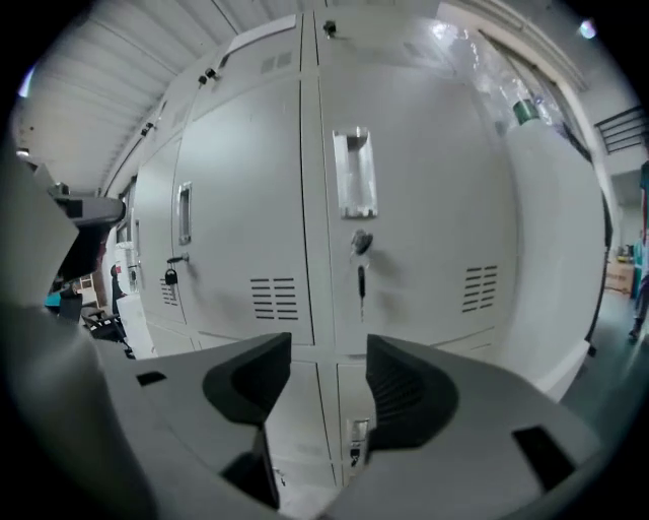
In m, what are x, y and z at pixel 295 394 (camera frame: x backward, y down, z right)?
(-0.217, 0.237, -0.056)

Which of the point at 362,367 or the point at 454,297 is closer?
the point at 454,297

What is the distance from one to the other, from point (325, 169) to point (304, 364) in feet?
0.89

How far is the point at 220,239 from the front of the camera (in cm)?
20.0

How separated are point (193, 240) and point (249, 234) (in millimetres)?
121

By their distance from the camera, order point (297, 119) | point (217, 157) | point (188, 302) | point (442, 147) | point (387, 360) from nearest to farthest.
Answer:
1. point (387, 360)
2. point (442, 147)
3. point (297, 119)
4. point (217, 157)
5. point (188, 302)

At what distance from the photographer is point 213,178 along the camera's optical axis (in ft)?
0.63

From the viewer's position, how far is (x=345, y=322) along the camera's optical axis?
172 mm

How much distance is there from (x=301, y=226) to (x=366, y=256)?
0.278 ft

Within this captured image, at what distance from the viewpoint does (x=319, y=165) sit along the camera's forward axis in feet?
0.56

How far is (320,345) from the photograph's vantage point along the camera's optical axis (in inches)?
7.81

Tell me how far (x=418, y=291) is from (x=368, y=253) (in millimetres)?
74

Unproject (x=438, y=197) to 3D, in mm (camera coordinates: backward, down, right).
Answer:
(-151, -75, 132)

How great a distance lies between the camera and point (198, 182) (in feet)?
0.65

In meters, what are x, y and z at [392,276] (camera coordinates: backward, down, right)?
(-0.160, 0.018, 0.072)

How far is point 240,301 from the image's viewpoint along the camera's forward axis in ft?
0.67

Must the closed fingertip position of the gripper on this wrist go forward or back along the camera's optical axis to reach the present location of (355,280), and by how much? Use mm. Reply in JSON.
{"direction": "forward", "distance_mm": 59}

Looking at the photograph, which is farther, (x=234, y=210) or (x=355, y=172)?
(x=234, y=210)

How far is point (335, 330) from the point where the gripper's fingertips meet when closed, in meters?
0.08

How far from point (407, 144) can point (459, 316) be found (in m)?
0.23

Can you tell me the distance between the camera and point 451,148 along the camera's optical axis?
0.14m

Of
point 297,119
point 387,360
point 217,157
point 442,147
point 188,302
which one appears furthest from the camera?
point 188,302

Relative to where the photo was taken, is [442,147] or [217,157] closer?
[442,147]

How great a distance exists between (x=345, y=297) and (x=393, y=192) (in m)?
0.13

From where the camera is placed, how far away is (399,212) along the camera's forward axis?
0.16m

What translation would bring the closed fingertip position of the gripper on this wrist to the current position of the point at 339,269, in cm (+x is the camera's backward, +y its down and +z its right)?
(-6.3, -4.3, 2.0)

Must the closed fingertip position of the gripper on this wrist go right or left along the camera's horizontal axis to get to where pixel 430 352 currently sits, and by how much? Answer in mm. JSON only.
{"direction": "right", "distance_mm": 56}
